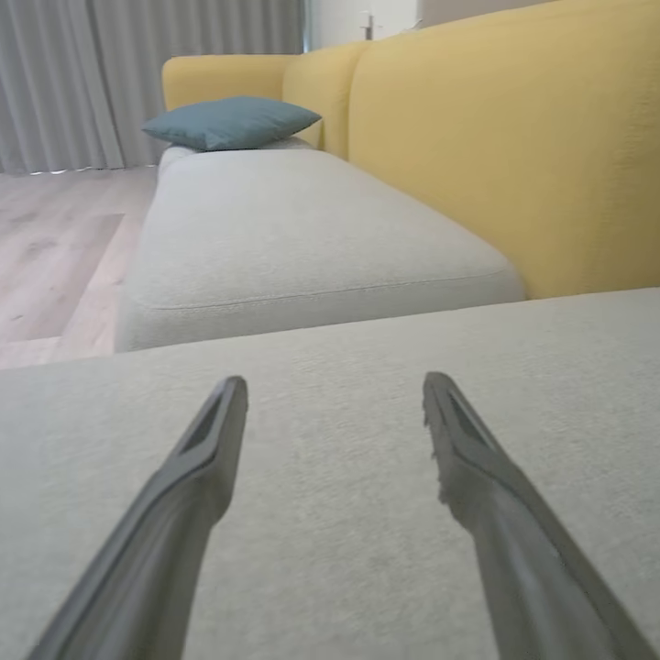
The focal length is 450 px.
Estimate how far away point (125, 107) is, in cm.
311.1
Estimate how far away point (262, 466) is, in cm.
24.1
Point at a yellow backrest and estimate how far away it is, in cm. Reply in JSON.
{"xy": [583, 122], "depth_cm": 55.0}
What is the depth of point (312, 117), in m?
1.64
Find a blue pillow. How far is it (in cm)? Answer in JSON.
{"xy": [241, 122], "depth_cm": 148.2}
